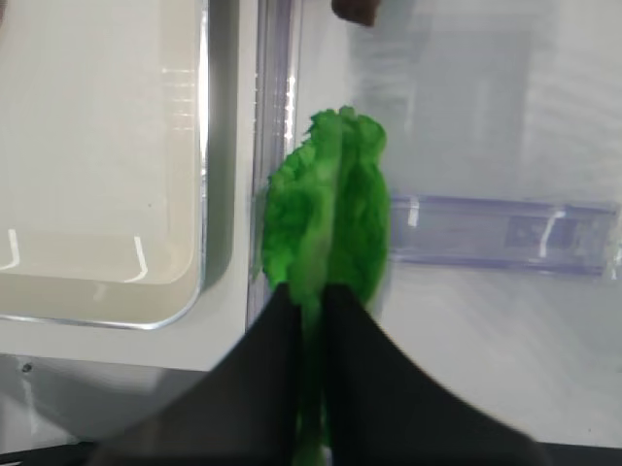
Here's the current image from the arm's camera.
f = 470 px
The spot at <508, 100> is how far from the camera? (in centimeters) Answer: 20.5
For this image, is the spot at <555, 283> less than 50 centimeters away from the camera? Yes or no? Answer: Yes
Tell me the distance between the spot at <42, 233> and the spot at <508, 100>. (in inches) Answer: 8.7
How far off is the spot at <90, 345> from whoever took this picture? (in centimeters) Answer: 24.0
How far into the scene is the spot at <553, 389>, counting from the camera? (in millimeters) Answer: 247
